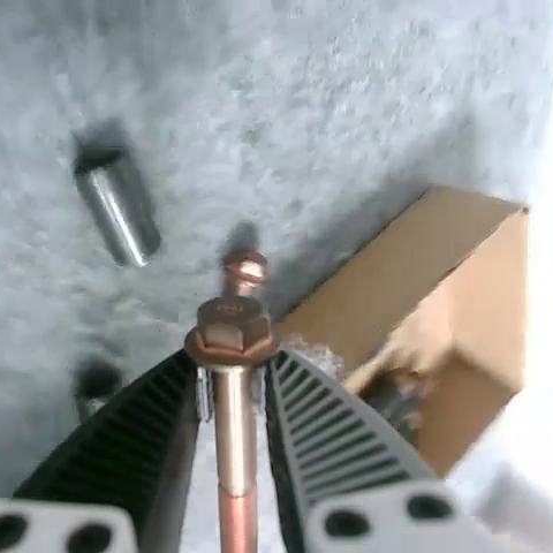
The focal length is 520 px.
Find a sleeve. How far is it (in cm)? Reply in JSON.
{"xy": [116, 207], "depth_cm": 16.3}
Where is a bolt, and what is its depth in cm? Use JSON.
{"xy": [232, 341], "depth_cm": 10.7}
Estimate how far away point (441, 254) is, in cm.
24.1
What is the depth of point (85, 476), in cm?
8.5
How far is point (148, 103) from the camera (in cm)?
17.1
